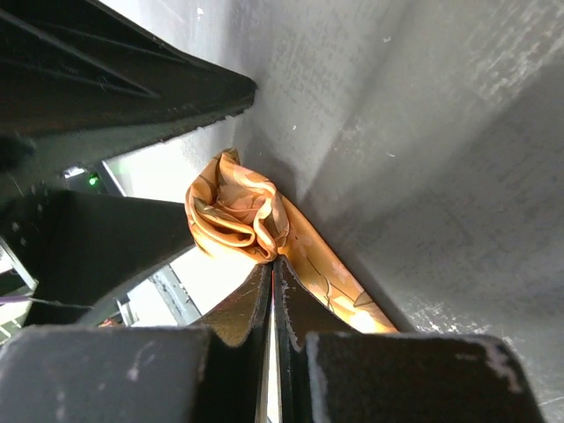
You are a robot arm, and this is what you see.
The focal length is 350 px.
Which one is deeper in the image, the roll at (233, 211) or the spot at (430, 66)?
The roll at (233, 211)
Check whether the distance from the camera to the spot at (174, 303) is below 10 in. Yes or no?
No
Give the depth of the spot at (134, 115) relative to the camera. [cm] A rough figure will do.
10 cm
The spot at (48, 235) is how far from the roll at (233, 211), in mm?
94 mm
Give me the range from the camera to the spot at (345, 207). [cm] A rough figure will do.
12 cm
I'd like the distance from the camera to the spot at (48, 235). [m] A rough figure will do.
0.16 m
